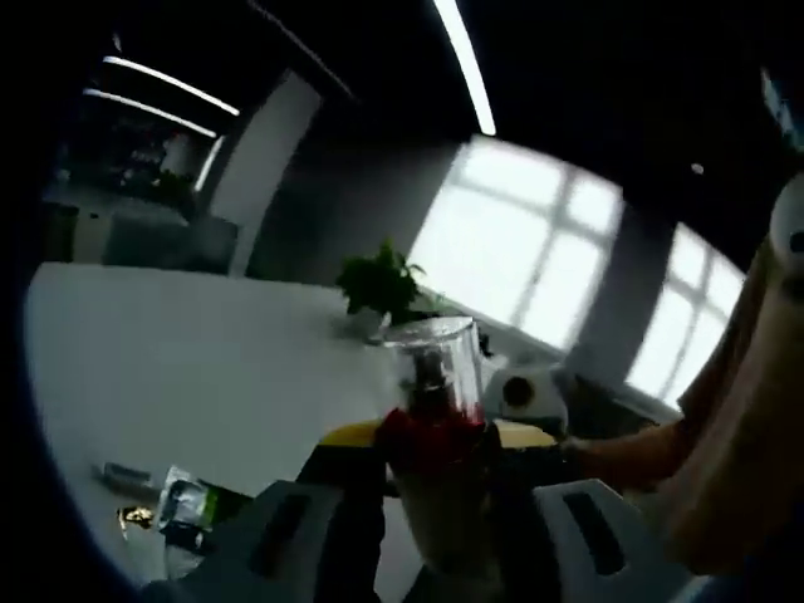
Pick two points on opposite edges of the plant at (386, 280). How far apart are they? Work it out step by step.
Actual size ≈ 30.9 cm
Edges: (343, 271), (417, 288)
Size in pixels = √((417 − 343)² + (288 − 271)²) = 76 px
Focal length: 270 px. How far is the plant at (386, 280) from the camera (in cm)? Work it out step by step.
Depth = focal length × actual size ÷ size in pixels = 270 × 30.9 ÷ 76 = 109.8 cm
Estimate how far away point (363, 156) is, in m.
2.593
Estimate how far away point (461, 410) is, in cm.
9.9
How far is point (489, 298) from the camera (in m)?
2.343
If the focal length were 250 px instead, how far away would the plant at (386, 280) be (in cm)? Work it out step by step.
Depth = focal length × actual size ÷ size in pixels = 250 × 30.9 ÷ 76 = 101.6 cm
